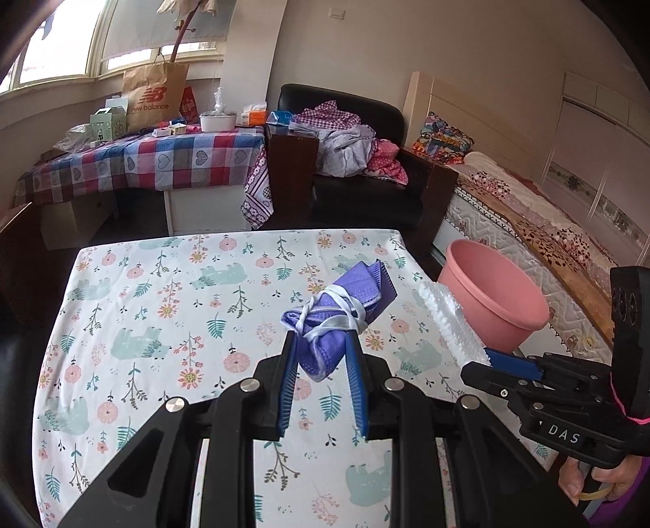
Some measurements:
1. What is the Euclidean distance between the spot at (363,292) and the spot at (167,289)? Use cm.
The distance is about 23 centimetres.
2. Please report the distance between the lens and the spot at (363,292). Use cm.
About 14 centimetres from the camera.
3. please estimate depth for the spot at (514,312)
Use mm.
About 389 millimetres.
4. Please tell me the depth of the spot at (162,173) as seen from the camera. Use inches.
29 inches or so.
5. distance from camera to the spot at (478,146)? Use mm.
The spot at (478,146) sits about 1531 millimetres away.
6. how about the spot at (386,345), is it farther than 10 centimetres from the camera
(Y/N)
Y
